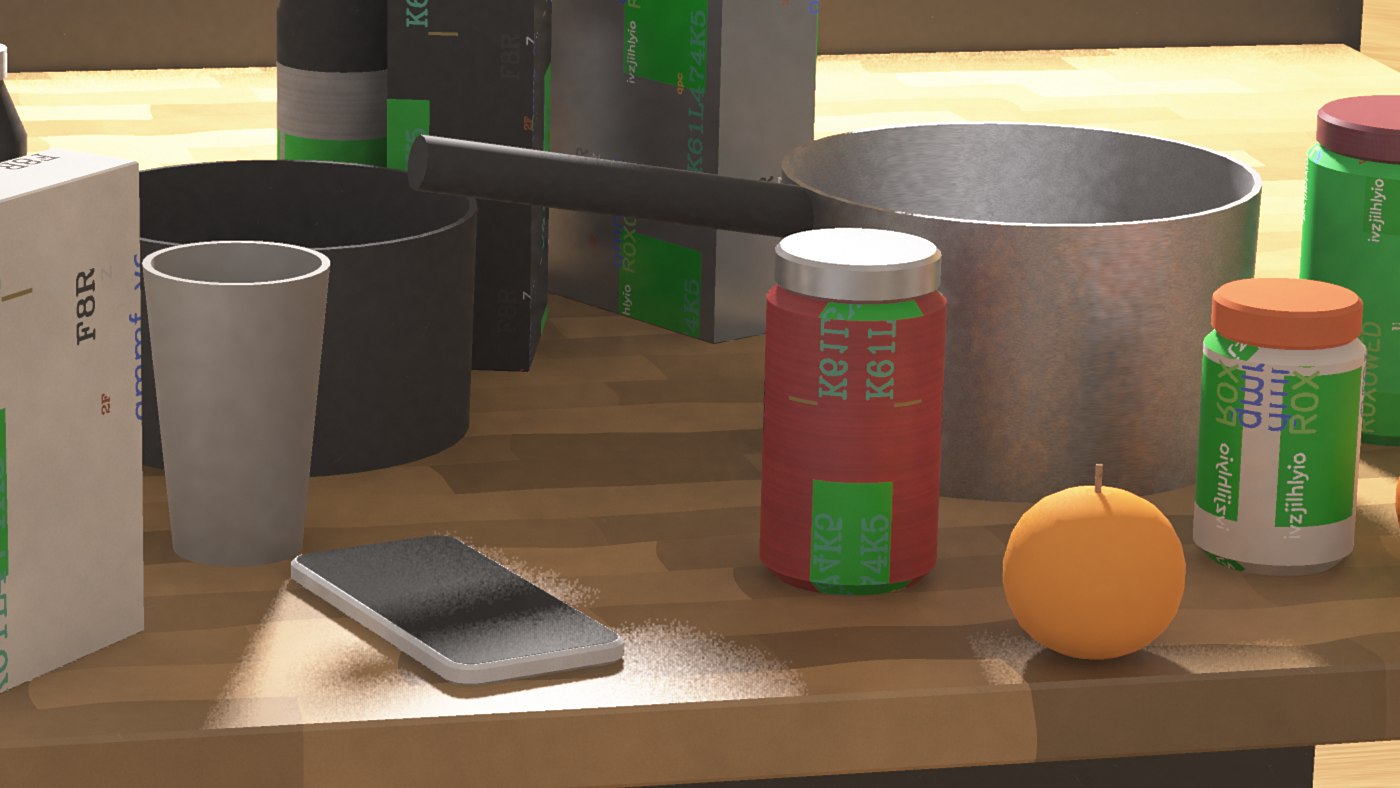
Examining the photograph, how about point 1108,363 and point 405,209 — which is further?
point 405,209

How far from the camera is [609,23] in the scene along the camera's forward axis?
1999mm

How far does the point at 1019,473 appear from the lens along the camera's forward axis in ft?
5.728

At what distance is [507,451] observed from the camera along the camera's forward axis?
5.916 ft

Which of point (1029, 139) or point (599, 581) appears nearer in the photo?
point (599, 581)

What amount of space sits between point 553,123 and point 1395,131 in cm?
42.8

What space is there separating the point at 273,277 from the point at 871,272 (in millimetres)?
239

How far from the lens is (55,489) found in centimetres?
150.8

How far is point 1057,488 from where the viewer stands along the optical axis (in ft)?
5.737

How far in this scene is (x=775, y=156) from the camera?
77.89 inches

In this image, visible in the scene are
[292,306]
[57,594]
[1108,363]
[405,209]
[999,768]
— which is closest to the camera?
[57,594]

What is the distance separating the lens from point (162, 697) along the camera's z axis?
1500 mm

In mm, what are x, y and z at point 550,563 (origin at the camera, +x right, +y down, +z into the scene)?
(-57, 65, 1657)

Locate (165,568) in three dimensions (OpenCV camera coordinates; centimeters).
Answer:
(-20.1, 6.6, 164.0)

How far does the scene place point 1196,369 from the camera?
1763 millimetres

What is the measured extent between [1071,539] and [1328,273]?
0.344m

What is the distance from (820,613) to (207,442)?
0.781 ft
